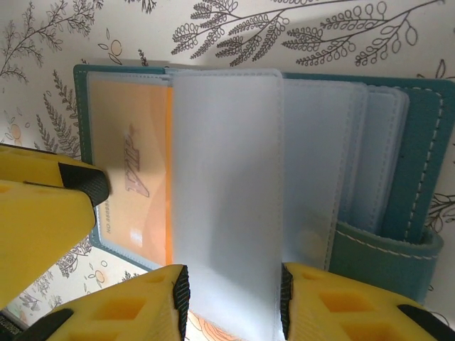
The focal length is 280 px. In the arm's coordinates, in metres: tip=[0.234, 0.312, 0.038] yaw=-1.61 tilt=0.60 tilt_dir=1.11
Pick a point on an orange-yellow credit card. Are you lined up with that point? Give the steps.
Orange-yellow credit card: at (131, 163)
Where the gripper would land if it went straight down: (243, 265)
Offset right in the picture: about -0.063 m
Offset up in the picture: about 0.031 m
Picture right, in the arm's axes = (cos(yaw), sin(yaw)) = (cos(-1.61), sin(-1.61)) = (-0.039, -0.999)
Picture up, in the arm's axes = (-sin(yaw), cos(yaw)) = (0.999, -0.039)
Move = offset right * picture right + offset up * picture up = -0.063 * (-0.039, -0.999) + 0.031 * (0.999, -0.039) = (0.033, 0.062) m
Target = tip + move = (0.234, 0.312) + (0.033, 0.062) = (0.267, 0.374) m
Length of the move = sqrt(0.033^2 + 0.062^2) = 0.070 m
Lined up (within 0.02 m)? 0.070 >= 0.02, so no
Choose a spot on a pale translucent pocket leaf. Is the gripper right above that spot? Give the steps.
Pale translucent pocket leaf: at (227, 178)
Where the gripper would land if it went straight down: (243, 265)
Offset right in the picture: about -0.006 m
Offset up in the picture: about 0.031 m
Picture right, in the arm's axes = (cos(yaw), sin(yaw)) = (cos(-1.61), sin(-1.61)) = (-0.039, -0.999)
Picture up, in the arm's axes = (-sin(yaw), cos(yaw)) = (0.999, -0.039)
Move = offset right * picture right + offset up * picture up = -0.006 * (-0.039, -0.999) + 0.031 * (0.999, -0.039) = (0.031, 0.005) m
Target = tip + move = (0.234, 0.312) + (0.031, 0.005) = (0.265, 0.317) m
Length of the move = sqrt(0.031^2 + 0.005^2) = 0.031 m
Lined up (within 0.02 m)? 0.031 >= 0.02, so no
